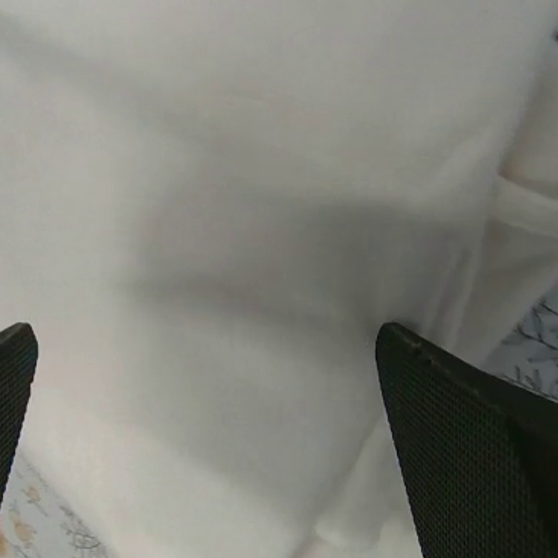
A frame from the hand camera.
**Question:** If the hand keeps moving straight where it points, how far until the fingertips are level with the white cloth @ (198,143)? Give it in inches.
**Answer:** 2.0in

